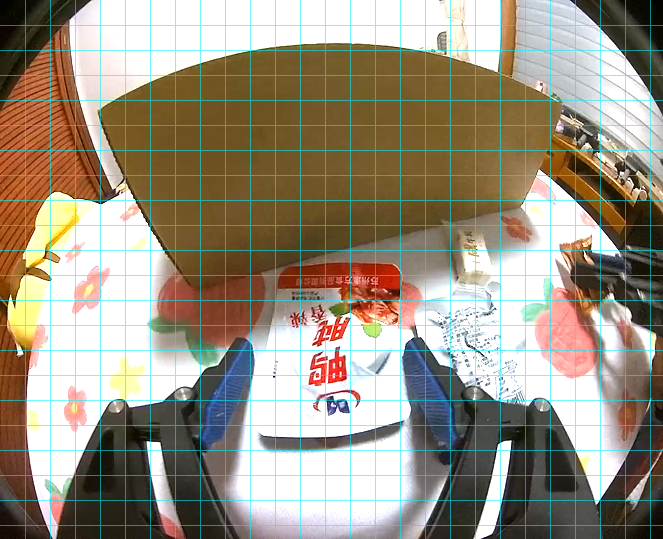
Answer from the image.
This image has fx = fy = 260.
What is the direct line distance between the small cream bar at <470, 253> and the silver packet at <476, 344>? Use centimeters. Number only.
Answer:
6.5
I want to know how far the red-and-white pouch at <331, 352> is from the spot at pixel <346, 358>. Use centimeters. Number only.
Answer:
0.7
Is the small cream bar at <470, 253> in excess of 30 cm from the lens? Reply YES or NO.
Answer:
NO
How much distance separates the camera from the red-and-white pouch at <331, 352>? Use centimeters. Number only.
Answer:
10.3
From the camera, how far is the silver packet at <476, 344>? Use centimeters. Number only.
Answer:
10.3
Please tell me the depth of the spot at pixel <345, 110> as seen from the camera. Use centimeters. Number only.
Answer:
9.0
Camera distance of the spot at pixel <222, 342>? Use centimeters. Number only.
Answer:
12.6
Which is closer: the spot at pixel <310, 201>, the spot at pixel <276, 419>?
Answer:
spot at pixel <276, 419>
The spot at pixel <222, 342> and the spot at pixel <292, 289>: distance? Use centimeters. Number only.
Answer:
4.9
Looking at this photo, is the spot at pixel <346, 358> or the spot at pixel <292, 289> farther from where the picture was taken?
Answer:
spot at pixel <292, 289>
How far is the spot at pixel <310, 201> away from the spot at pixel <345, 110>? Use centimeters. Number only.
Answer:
5.0
